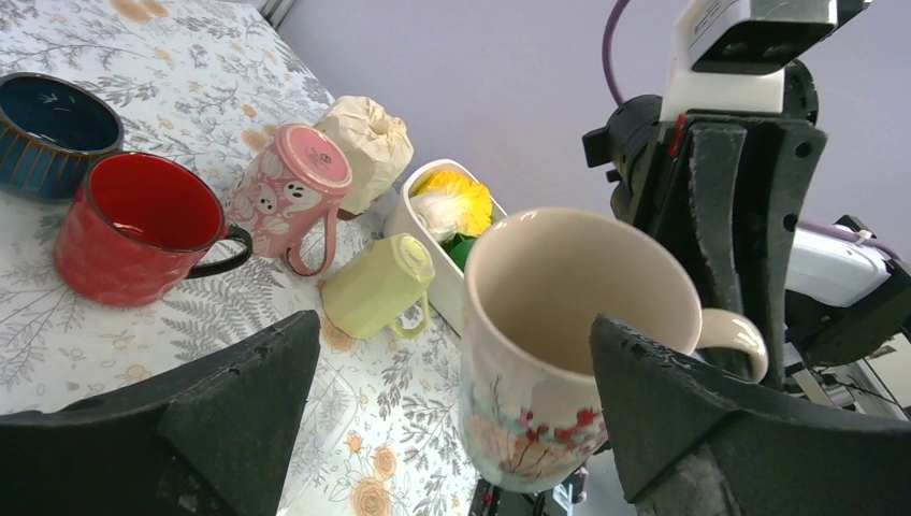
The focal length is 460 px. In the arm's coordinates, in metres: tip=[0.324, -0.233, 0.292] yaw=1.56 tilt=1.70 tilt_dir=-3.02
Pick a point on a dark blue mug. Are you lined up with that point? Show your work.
Dark blue mug: at (61, 128)
Spot straight below the gripper: below the image
Offset right in the image ≈ -0.197 m
Offset up in the image ≈ 0.238 m
Image right, in the arm's axes = (cos(yaw), sin(yaw)) = (cos(1.56), sin(1.56)) = (0.011, 1.000)
Image up, in the arm's axes = (-sin(yaw), cos(yaw)) = (-1.000, 0.011)
Move = offset right × image right + offset up × image up = -0.197 × (0.011, 1.000) + 0.238 × (-1.000, 0.011) = (-0.240, -0.194) m
New position = tip + move = (0.324, -0.233) + (-0.240, -0.194) = (0.084, -0.427) m
Distance to move = √((-0.240)² + (-0.194)²) = 0.309 m
Lined up (within 0.02 m)? 0.309 ≥ 0.02, so no
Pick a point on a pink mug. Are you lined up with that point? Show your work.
Pink mug: at (295, 183)
Spot straight below the gripper: below the image
Offset right in the image ≈ -0.035 m
Offset up in the image ≈ 0.266 m
Image right, in the arm's axes = (cos(yaw), sin(yaw)) = (cos(1.56), sin(1.56)) = (0.011, 1.000)
Image up, in the arm's axes = (-sin(yaw), cos(yaw)) = (-1.000, 0.011)
Move = offset right × image right + offset up × image up = -0.035 × (0.011, 1.000) + 0.266 × (-1.000, 0.011) = (-0.266, -0.032) m
New position = tip + move = (0.324, -0.233) + (-0.266, -0.032) = (0.058, -0.265) m
Distance to move = √((-0.266)² + (-0.032)²) = 0.268 m
Lined up (within 0.02 m)? 0.268 ≥ 0.02, so no
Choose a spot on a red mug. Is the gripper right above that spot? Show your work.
Red mug: at (143, 223)
Spot straight below the gripper: below the image
Offset right in the image ≈ -0.113 m
Offset up in the image ≈ 0.208 m
Image right, in the arm's axes = (cos(yaw), sin(yaw)) = (cos(1.56), sin(1.56)) = (0.011, 1.000)
Image up, in the arm's axes = (-sin(yaw), cos(yaw)) = (-1.000, 0.011)
Move = offset right × image right + offset up × image up = -0.113 × (0.011, 1.000) + 0.208 × (-1.000, 0.011) = (-0.209, -0.111) m
New position = tip + move = (0.324, -0.233) + (-0.209, -0.111) = (0.115, -0.344) m
Distance to move = √((-0.209)² + (-0.111)²) = 0.237 m
Lined up (within 0.02 m)? 0.237 ≥ 0.02, so no
